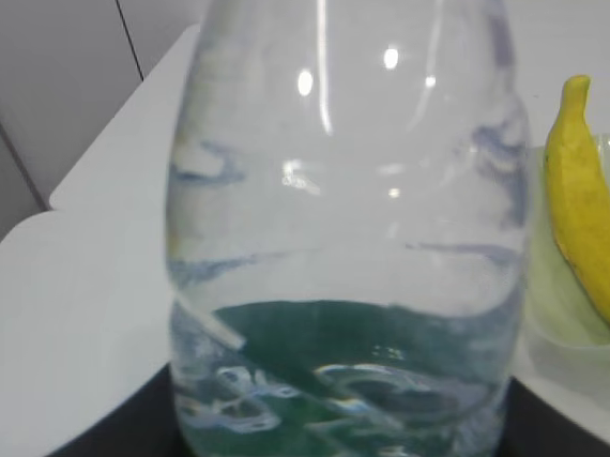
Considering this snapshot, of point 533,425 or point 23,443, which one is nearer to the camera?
point 533,425

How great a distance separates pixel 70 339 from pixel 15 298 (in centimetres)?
7.6

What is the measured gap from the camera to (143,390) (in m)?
0.091

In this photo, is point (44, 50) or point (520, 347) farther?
point (44, 50)

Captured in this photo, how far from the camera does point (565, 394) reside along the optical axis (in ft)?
0.926

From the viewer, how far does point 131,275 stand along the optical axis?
16.18 inches

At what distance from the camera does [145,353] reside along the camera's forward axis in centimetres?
34.4

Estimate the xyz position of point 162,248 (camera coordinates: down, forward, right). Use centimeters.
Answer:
(1.7, 43.5, -11.6)

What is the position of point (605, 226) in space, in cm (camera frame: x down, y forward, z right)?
(-0.1, 33.0, 19.0)

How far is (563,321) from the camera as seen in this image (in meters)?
0.317

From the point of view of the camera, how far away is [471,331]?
326 mm

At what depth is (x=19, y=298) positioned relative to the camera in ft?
1.327

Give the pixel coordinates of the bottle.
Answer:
(347, 248)

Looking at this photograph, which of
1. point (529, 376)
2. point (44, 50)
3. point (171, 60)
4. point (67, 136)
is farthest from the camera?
point (67, 136)

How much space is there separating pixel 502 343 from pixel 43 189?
1176 millimetres

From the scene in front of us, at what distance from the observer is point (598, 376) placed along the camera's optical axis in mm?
288

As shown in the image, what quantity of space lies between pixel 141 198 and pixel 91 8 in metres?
0.624

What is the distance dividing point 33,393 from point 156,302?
92mm
